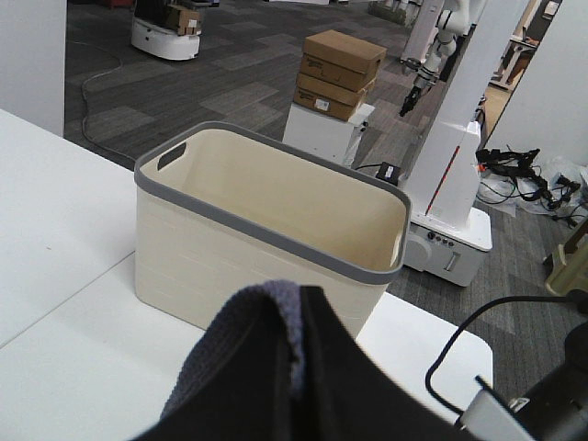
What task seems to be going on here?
A robot seems to be handling a dark, cloth-like item near a bin, perhaps to put it inside.
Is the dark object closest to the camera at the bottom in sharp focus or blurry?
Blurry
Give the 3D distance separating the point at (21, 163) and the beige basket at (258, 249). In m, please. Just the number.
0.60
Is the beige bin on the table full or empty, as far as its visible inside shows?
Empty
